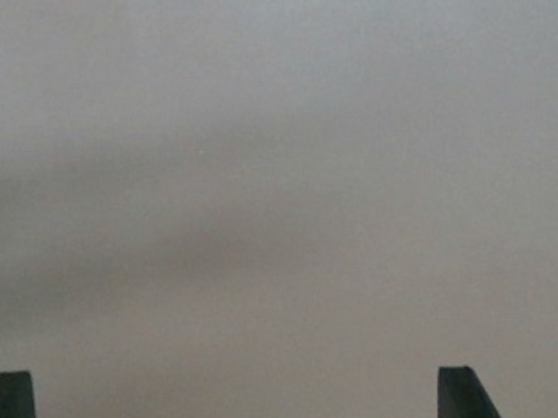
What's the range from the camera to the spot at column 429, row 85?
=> Roughly 62.6cm
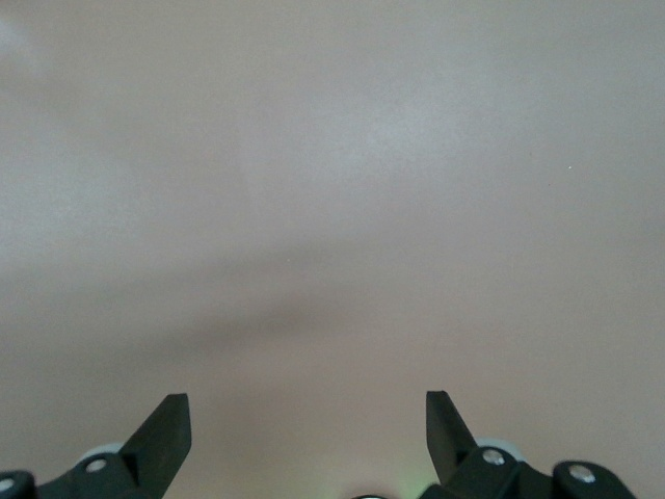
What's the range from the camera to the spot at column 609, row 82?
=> Roughly 59.4cm
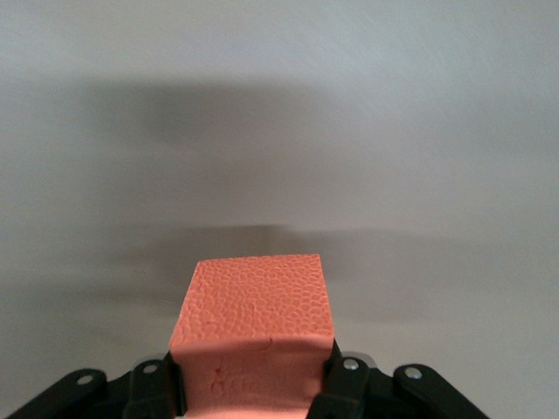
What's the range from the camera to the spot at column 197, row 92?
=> Roughly 18.2cm
